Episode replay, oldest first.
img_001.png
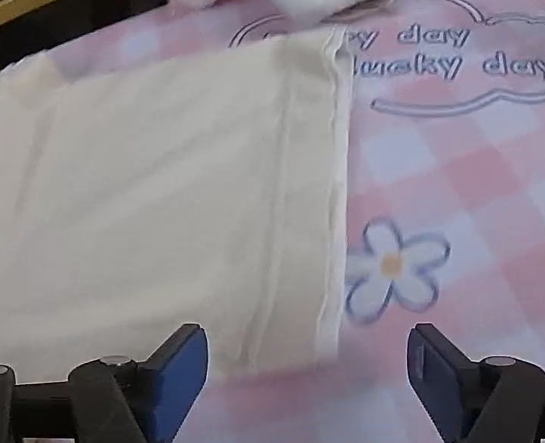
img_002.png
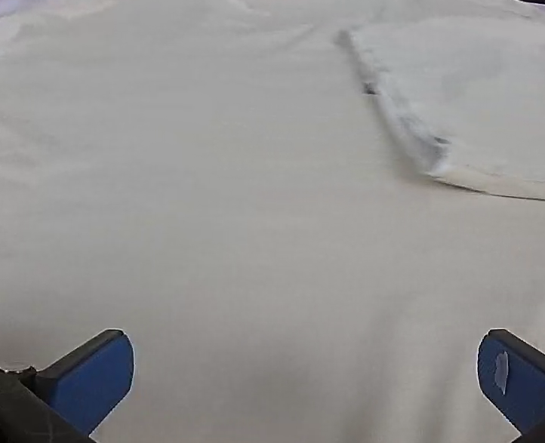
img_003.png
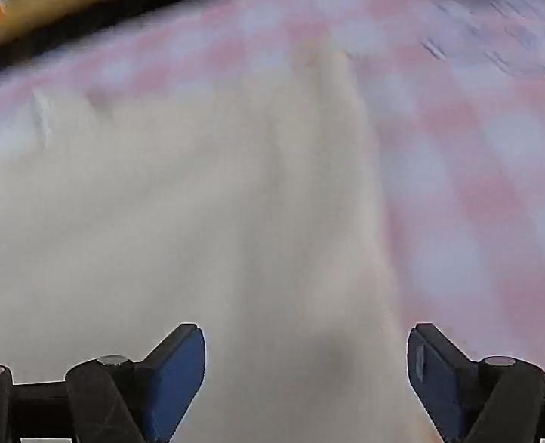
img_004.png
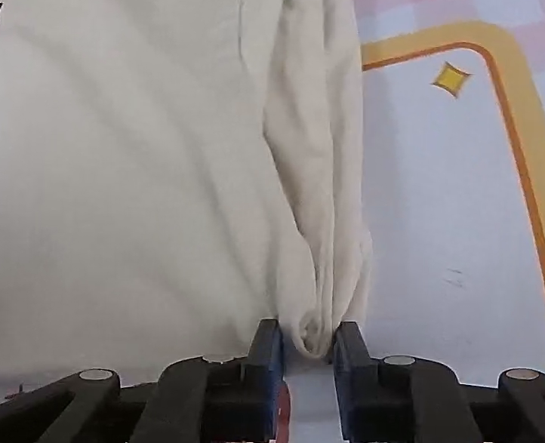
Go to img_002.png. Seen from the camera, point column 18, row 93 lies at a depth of 37 cm.
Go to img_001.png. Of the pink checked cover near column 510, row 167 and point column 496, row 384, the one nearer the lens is point column 496, row 384.
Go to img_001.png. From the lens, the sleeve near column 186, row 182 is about 24 cm away.
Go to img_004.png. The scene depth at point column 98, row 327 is 18 cm.
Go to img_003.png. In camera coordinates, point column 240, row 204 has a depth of 25 cm.
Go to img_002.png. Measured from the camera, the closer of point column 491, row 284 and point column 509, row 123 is point column 491, row 284.
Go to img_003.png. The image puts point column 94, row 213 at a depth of 28 cm.
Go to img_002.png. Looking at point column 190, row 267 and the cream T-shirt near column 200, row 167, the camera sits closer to point column 190, row 267.
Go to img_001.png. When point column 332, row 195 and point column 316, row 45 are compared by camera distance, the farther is point column 316, row 45.
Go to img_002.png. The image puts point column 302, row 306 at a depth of 23 cm.
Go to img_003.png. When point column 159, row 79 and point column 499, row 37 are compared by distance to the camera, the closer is point column 499, row 37.
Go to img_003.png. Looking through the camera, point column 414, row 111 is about 26 cm away.
